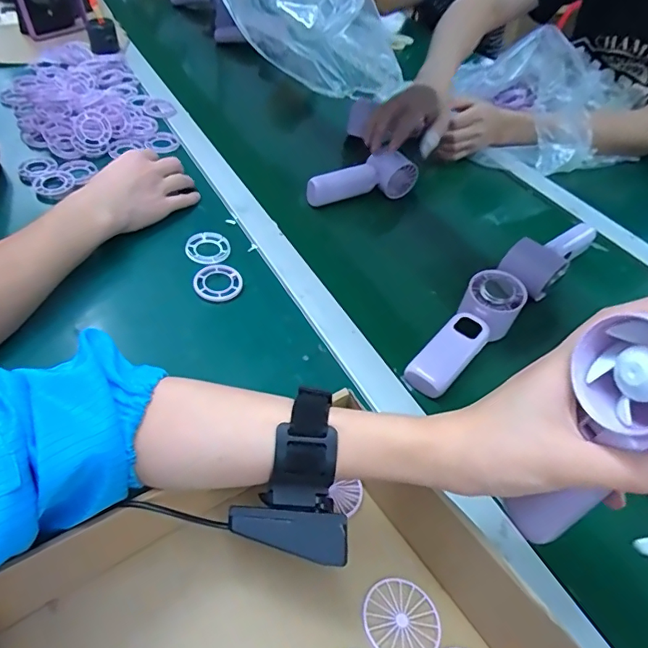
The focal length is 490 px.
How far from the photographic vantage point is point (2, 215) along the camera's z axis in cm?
55.9

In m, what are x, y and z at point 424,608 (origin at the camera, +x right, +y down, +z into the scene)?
(0.066, 0.193, 0.342)

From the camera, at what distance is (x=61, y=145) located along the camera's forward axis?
0.660 metres

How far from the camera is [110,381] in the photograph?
0.269m

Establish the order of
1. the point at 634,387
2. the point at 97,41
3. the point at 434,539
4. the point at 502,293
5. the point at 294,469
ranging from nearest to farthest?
1. the point at 634,387
2. the point at 294,469
3. the point at 434,539
4. the point at 502,293
5. the point at 97,41

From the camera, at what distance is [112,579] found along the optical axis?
31.4 centimetres

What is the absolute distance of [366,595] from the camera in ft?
1.113

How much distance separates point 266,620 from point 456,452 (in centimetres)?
17.7

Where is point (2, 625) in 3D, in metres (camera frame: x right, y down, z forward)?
(-0.201, 0.188, 0.279)

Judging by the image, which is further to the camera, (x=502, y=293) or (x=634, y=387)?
(x=502, y=293)

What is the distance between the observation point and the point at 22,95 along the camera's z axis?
0.729m

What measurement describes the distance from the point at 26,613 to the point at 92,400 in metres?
0.160

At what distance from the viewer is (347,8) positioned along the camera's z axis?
0.962ft

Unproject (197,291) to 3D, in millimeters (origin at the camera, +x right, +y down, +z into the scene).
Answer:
(-140, -36, 515)

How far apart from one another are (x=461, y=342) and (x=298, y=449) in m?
0.275

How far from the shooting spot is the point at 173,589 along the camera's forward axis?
32.2cm

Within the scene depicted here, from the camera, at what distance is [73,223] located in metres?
0.471

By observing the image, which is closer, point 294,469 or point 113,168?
point 294,469

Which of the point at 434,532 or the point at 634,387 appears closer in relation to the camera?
the point at 634,387

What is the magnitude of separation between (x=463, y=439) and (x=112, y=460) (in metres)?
0.188

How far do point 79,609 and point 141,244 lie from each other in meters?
0.384

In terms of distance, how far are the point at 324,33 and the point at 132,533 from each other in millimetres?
355

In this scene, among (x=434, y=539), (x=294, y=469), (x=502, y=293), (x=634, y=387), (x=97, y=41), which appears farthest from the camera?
(x=97, y=41)
